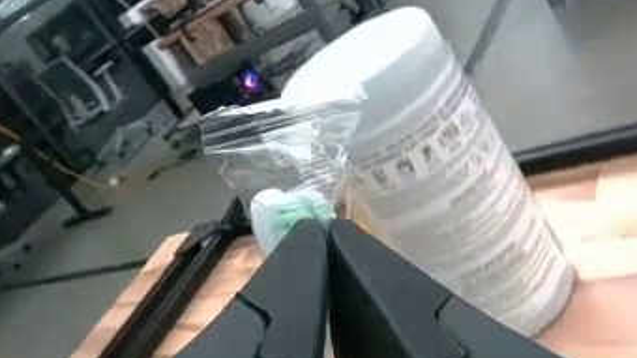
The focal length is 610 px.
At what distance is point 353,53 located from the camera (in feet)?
1.23

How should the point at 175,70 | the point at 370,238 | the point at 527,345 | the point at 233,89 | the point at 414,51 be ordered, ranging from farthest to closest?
the point at 175,70
the point at 233,89
the point at 414,51
the point at 370,238
the point at 527,345

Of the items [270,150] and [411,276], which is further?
[270,150]

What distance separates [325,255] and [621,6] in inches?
115.03

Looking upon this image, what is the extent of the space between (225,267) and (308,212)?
64.4 centimetres

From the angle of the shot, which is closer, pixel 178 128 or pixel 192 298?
pixel 192 298

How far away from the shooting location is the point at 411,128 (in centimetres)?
34.4

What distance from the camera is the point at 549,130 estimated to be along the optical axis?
86.94 inches

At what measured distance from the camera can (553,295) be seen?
40.9 cm

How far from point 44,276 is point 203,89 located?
1745 millimetres

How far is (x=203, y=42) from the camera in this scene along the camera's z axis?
395.6 cm

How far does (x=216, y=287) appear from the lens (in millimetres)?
718

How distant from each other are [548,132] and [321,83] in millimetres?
2012

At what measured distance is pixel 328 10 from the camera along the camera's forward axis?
3.56 meters

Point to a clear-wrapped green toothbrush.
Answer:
(289, 190)

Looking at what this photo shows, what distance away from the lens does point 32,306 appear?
3.71m

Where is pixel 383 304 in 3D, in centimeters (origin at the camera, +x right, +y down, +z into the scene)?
(0.8, 1.5, 7.8)

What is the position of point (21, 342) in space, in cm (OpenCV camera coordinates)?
(-166.1, 91.0, 334.6)
